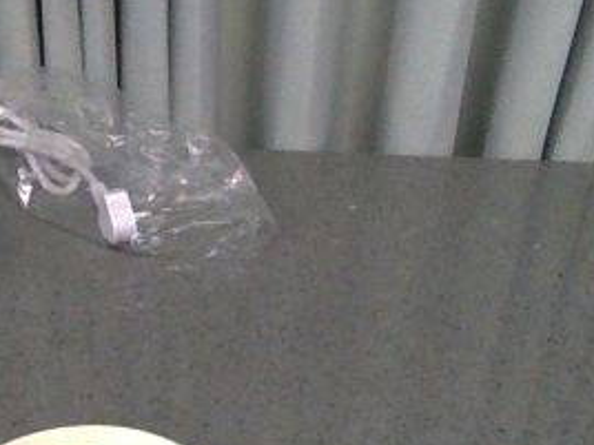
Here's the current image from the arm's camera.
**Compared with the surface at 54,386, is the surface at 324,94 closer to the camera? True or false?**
false

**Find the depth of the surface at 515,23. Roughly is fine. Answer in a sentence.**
Along the camera's viewing axis, the surface at 515,23 is 0.69 m out.

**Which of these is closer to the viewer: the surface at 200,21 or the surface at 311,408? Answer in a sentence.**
In the depth comparison of the surface at 200,21 and the surface at 311,408, the closer one is the surface at 311,408.

